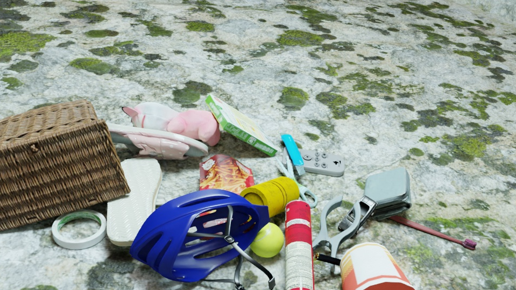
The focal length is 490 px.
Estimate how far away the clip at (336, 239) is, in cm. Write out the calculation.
Opposite edges: (359, 202), (331, 272)
Actual span across the line of sight ≈ 14.5 cm
Span in the image = √((359 - 331)² + (272 - 202)²) = 75 px
Depth = focal length · actual span / span in the image = 490 · 14.5 / 75 = 94.7 cm
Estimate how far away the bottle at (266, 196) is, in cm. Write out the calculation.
Opposite edges: (245, 198), (295, 181)
Actual span across the line of sight ≈ 10.7 cm
Span in the image = √((295 - 245)² + (198 - 181)²) = 53 px
Depth = focal length · actual span / span in the image = 490 · 10.7 / 53 = 98.9 cm
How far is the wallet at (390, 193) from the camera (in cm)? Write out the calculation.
Opposite edges: (363, 194), (409, 181)
Actual span across the line of sight ≈ 10.5 cm
Span in the image = √((409 - 363)² + (194 - 181)²) = 48 px
Depth = focal length · actual span / span in the image = 490 · 10.5 / 48 = 107.2 cm
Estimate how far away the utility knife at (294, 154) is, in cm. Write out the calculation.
Opposite edges: (285, 133), (303, 174)
Actual span across the line of sight ≈ 10.5 cm
Span in the image = √((303 - 285)² + (174 - 133)²) = 45 px
Depth = focal length · actual span / span in the image = 490 · 10.5 / 45 = 114.3 cm
